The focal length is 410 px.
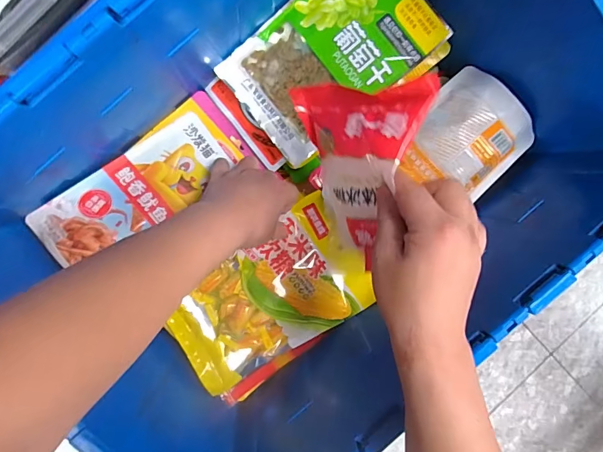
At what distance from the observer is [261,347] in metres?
0.531

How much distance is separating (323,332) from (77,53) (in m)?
0.404

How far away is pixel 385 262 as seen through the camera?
30.9cm

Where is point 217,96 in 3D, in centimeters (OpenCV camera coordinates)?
(-10.8, -16.8, 53.1)

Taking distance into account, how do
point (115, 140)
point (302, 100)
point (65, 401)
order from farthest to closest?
1. point (115, 140)
2. point (302, 100)
3. point (65, 401)

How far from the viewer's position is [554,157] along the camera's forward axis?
1.610 ft

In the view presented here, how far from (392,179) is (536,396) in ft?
3.954

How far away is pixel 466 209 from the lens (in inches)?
12.30

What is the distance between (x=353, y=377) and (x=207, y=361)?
0.606ft

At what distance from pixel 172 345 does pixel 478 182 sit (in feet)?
1.436

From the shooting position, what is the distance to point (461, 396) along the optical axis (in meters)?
0.281

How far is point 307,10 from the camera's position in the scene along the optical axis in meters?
0.486

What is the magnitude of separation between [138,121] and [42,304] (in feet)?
1.059

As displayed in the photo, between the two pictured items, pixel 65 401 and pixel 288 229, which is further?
pixel 288 229

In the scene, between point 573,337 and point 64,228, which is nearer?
point 64,228

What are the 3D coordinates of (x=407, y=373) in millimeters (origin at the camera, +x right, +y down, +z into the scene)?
(76, 106, 292)

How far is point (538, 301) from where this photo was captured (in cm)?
34.9

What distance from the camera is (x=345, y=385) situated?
1.655 feet

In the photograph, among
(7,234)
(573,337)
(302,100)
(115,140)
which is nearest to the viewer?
(302,100)

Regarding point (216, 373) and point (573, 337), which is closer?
point (216, 373)

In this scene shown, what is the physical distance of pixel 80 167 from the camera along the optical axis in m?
0.480

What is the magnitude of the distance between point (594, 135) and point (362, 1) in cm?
30.1

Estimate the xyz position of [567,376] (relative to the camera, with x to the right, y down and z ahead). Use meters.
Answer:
(0.787, 0.446, 1.189)
